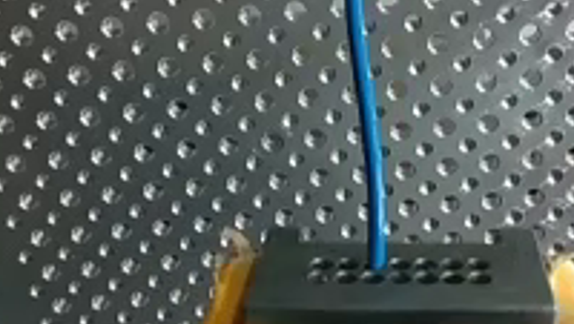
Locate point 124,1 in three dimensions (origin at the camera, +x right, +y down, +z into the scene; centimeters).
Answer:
(-6.9, -6.9, 38.3)

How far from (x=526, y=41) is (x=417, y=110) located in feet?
0.189

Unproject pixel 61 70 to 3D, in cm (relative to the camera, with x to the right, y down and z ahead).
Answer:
(-9.9, -4.1, 39.8)

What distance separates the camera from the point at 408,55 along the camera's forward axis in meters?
0.377

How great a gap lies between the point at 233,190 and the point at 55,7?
11.3cm

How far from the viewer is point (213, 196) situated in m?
0.418

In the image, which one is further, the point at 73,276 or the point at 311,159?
the point at 73,276

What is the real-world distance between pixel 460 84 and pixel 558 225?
0.288 feet

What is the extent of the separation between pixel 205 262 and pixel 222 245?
0.53 inches

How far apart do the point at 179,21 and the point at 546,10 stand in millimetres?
158

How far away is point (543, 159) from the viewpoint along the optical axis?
0.391 m

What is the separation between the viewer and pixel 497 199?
405mm

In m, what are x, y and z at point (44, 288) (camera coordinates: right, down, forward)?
(-0.121, 0.064, 0.451)

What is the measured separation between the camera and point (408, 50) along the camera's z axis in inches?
14.80

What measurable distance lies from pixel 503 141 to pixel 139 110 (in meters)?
0.168

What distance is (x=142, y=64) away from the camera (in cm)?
39.2

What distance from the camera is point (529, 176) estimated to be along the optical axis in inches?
15.57

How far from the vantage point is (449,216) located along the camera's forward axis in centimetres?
40.9

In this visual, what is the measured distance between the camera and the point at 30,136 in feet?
1.359
